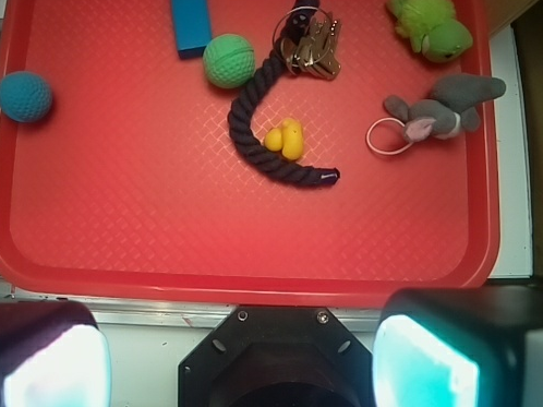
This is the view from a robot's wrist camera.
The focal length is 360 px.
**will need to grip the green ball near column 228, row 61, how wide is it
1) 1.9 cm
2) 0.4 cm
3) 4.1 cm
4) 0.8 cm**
3) 4.1 cm

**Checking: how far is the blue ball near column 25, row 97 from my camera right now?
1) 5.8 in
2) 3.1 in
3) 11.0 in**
3) 11.0 in

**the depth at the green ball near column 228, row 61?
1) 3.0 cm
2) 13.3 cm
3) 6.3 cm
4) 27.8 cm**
4) 27.8 cm

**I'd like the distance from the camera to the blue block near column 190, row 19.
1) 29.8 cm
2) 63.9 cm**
1) 29.8 cm

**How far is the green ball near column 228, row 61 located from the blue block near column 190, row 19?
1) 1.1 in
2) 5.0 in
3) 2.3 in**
3) 2.3 in

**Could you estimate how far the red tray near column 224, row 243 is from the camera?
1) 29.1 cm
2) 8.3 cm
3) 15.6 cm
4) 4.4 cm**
1) 29.1 cm

